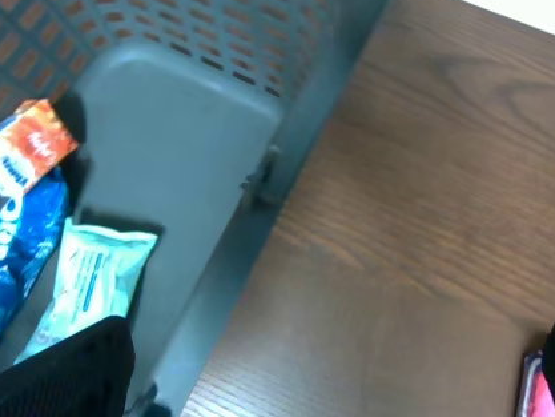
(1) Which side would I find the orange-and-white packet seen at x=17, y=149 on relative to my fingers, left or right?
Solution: For the orange-and-white packet seen at x=17, y=149, it's left.
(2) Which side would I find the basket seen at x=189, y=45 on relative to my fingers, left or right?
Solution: For the basket seen at x=189, y=45, it's left.
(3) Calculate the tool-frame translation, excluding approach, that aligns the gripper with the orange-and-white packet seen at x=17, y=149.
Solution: It's 10.3 in to the left and 2.1 in down.
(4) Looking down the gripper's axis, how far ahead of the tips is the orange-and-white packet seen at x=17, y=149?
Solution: 10.2 in along the approach axis.
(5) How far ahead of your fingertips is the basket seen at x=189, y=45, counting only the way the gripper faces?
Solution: Around 14.3 in to go.
